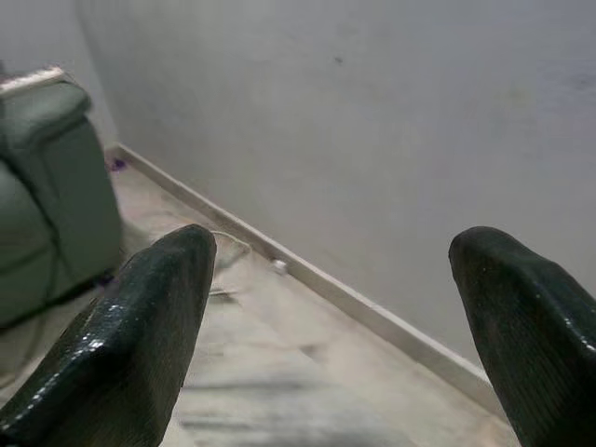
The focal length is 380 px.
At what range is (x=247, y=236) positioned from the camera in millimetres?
1243

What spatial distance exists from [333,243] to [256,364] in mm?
352

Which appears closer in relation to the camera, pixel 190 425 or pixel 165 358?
pixel 165 358

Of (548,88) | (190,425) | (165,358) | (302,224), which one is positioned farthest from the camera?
(302,224)

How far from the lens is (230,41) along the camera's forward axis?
91.9 centimetres

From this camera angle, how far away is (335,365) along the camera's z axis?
2.946 feet

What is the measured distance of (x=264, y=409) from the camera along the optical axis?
83.5 cm

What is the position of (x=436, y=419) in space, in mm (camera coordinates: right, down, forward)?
(294, 430, 805)

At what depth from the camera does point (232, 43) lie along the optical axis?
91.7 cm

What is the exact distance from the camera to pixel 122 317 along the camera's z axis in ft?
0.20

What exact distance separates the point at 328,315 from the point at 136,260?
982 millimetres

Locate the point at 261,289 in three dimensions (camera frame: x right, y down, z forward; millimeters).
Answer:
(-115, 203, 1105)

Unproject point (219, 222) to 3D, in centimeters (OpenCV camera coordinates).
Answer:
(-29.1, 0.6, 134.7)

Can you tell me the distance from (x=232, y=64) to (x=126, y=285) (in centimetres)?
98.3

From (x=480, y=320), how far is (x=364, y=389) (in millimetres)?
858

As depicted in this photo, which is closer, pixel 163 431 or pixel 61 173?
pixel 163 431

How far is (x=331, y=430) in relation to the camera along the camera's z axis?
2.630 ft

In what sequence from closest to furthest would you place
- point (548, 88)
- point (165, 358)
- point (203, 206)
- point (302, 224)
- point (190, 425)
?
point (165, 358) → point (548, 88) → point (190, 425) → point (302, 224) → point (203, 206)

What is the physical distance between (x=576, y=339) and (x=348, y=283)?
93.9cm

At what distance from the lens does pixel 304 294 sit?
107.9 cm

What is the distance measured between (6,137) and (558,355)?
108.6 centimetres

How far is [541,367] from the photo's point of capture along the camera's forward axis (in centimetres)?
6.5

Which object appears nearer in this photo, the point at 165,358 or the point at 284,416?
the point at 165,358
